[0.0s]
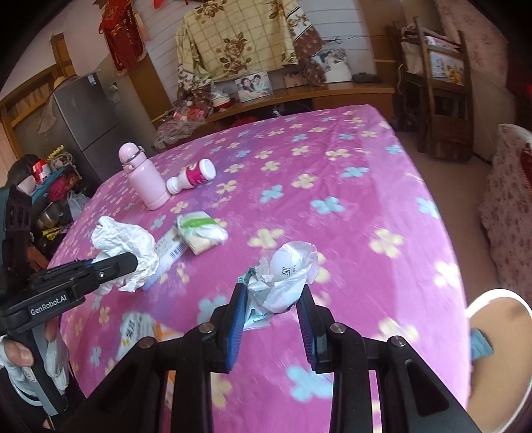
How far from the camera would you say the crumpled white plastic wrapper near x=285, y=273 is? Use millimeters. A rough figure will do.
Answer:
115 millimeters
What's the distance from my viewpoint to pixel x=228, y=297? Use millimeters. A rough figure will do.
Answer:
216 millimeters
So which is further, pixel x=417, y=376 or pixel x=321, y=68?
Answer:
Pixel x=321, y=68
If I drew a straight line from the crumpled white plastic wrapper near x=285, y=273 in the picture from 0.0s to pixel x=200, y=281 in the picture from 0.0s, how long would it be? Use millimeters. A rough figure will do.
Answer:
163 millimeters
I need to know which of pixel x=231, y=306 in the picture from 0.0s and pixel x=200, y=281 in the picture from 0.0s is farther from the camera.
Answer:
Pixel x=200, y=281 in the picture from 0.0s
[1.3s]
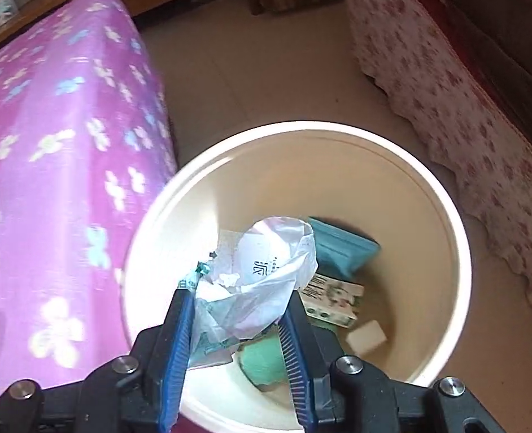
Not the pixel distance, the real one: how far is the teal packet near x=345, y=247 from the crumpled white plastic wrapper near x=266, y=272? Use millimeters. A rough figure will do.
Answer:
295 millimeters
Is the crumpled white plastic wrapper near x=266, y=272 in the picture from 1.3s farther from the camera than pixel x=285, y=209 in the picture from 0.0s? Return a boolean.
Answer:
False
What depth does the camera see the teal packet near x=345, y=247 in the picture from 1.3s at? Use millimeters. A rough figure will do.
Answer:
394 millimeters
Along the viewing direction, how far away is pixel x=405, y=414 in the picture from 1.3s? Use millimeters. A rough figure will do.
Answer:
67 millimeters
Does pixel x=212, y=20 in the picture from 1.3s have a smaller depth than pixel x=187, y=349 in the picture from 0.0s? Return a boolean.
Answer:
False
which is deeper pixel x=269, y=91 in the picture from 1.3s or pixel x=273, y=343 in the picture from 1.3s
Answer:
Pixel x=269, y=91 in the picture from 1.3s
